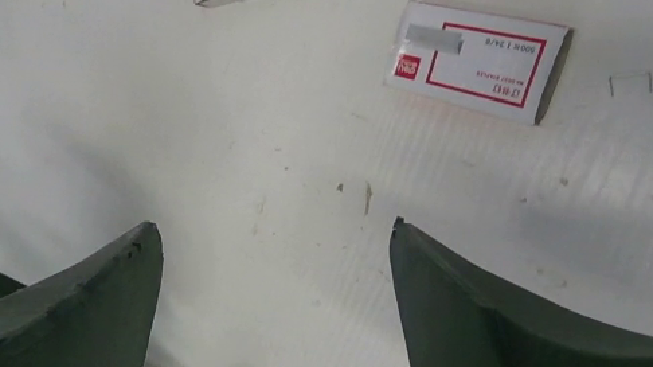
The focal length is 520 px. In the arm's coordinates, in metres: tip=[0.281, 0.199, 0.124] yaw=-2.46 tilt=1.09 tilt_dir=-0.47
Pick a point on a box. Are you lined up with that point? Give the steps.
Box: pixel (484, 62)
Going straight down, the gripper lands at: (427, 223)
Error right in the image ≈ 0.030 m
Error up in the image ≈ 0.066 m
Image right, in the arm's axes = (cos(yaw), sin(yaw)) = (cos(-2.46), sin(-2.46)) = (-0.777, -0.630)
Image up, in the arm's axes = (-sin(yaw), cos(yaw)) = (0.630, -0.777)
Move = error right × image right + error up × image up = 0.030 × (-0.777, -0.630) + 0.066 × (0.630, -0.777) = (0.018, -0.070) m
Target = tip + move = (0.281, 0.199) + (0.018, -0.070) = (0.299, 0.129) m
Length of the move = √(0.018² + (-0.070)²) = 0.072 m
Lined up (within 0.02 m)? 0.072 ≥ 0.02, so no
